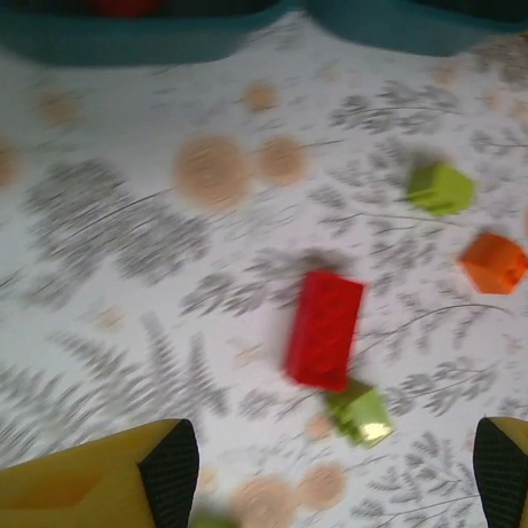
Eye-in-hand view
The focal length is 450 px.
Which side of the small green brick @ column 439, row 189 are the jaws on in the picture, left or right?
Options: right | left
left
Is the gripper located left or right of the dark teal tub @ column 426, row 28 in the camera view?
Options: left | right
left
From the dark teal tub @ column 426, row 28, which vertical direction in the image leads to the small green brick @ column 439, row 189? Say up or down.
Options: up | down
down
